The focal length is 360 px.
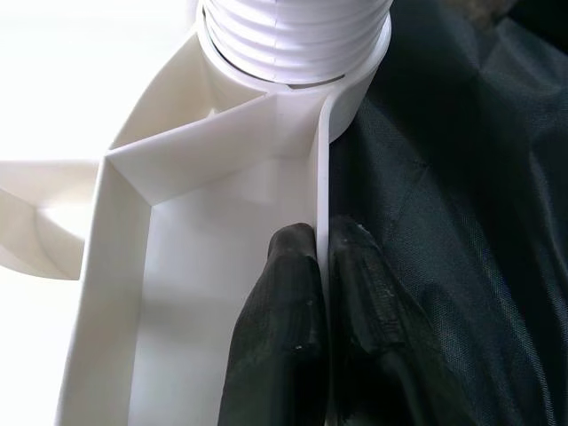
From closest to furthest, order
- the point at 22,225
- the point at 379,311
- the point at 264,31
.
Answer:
the point at 379,311 → the point at 264,31 → the point at 22,225

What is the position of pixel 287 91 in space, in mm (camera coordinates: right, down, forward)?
(0, -34, 103)

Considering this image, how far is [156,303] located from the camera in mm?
119

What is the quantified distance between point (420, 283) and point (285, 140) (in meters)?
0.065

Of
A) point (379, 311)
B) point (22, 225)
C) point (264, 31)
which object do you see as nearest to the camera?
point (379, 311)

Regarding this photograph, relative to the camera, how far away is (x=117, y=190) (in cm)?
12.1

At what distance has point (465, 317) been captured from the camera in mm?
113

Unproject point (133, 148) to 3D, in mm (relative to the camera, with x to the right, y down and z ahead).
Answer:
(-48, -20, 112)

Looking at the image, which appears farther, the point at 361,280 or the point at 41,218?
the point at 41,218

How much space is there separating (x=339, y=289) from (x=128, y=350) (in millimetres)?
80

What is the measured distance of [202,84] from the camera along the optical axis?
0.416 ft

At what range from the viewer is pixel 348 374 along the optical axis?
0.063 m

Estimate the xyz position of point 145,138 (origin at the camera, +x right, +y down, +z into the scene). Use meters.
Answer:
(-0.049, -0.026, 0.126)

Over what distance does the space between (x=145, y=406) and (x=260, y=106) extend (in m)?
0.095

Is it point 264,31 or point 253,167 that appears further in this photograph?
point 253,167

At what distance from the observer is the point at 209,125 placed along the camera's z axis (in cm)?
10.6

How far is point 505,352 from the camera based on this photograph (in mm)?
111

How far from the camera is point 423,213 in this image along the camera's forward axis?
4.93 inches

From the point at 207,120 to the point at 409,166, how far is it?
7.4 centimetres

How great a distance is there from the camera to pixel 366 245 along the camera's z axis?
73mm

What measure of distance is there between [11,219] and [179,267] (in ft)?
0.182

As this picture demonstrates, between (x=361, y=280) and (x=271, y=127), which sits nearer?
(x=361, y=280)

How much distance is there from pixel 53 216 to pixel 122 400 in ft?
0.205
